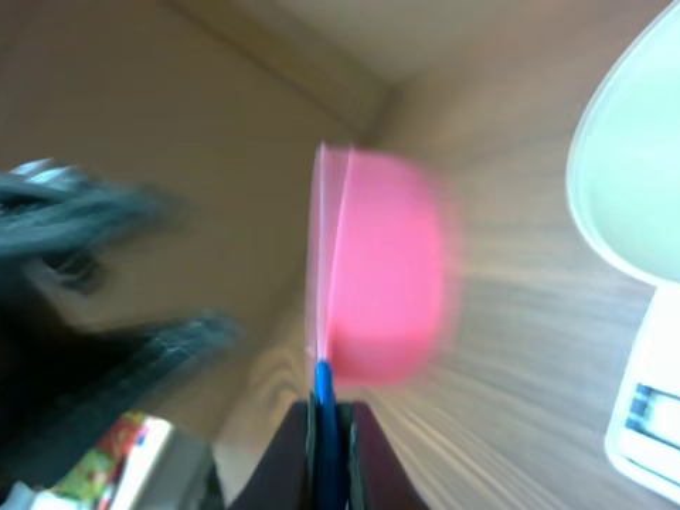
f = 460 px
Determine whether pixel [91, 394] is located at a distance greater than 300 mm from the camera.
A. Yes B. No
B.
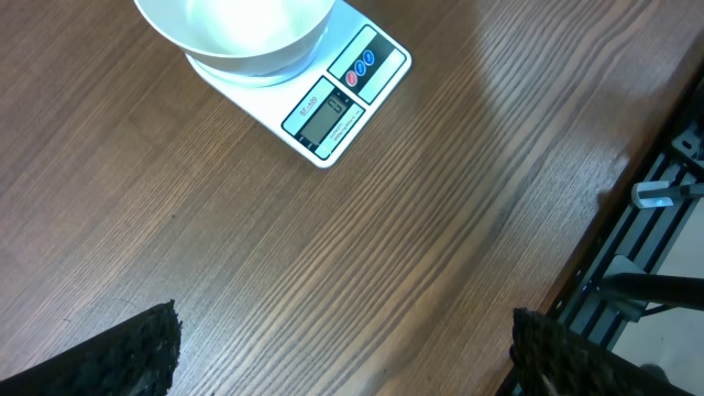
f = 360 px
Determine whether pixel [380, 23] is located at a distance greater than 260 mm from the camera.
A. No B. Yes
B.
